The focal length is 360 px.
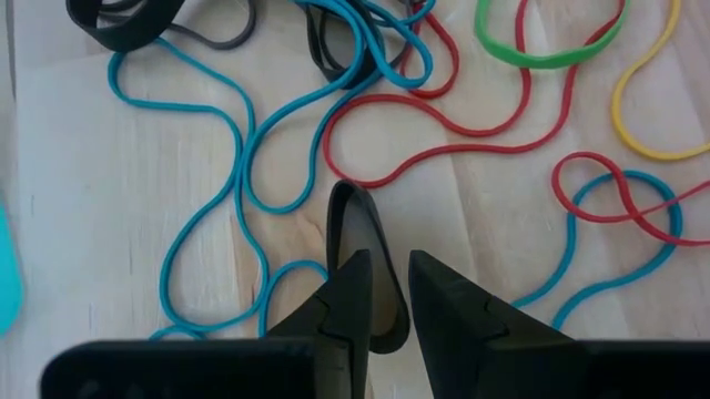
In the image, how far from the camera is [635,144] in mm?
129

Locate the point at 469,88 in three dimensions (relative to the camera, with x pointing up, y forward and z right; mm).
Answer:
(44, 138, 43)

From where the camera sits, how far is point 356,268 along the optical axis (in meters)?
0.090

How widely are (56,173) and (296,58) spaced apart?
110 mm

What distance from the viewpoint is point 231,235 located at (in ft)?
0.447

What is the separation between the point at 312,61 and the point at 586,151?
0.360ft

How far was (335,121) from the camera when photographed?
0.139m

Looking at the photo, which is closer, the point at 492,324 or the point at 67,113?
the point at 492,324

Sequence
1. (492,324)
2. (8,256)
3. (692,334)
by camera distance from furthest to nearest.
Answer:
(8,256)
(692,334)
(492,324)

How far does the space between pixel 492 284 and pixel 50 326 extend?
167 millimetres

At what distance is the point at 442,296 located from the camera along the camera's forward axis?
0.075 metres

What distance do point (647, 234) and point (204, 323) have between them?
0.532 ft

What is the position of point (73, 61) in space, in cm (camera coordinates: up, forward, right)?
(6.1, 15.3, -12.2)

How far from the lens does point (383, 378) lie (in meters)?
0.125

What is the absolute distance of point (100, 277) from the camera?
13.8cm

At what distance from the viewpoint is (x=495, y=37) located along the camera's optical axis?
0.458 feet

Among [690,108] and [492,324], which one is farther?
[690,108]

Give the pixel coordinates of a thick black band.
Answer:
(361, 226)
